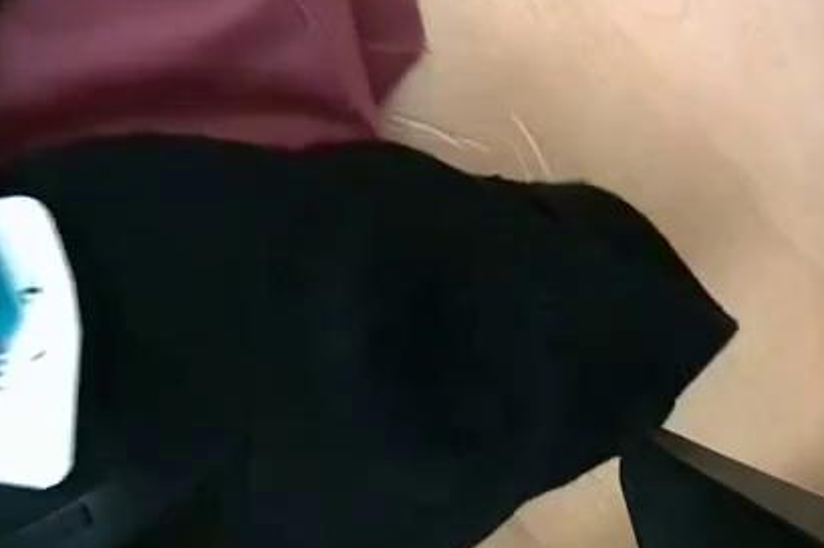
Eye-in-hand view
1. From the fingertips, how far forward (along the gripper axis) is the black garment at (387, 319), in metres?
Around 0.031 metres.
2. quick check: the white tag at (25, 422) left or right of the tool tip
Left.
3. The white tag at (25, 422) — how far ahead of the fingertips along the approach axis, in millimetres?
Around 12 millimetres.
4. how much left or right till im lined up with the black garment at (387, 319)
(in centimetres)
Left 1.0 centimetres.
